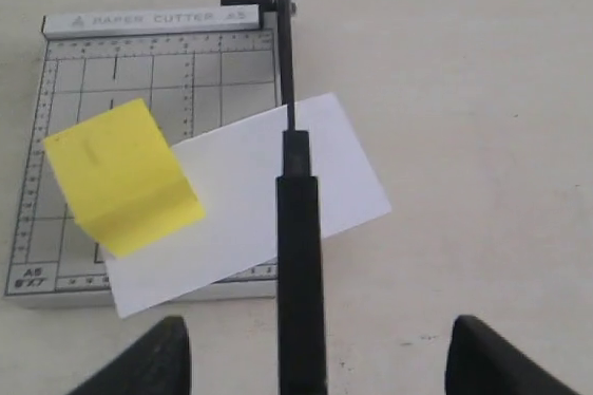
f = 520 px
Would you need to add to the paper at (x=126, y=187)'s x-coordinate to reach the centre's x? Yes
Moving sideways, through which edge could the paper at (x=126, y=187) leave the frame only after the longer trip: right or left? Right
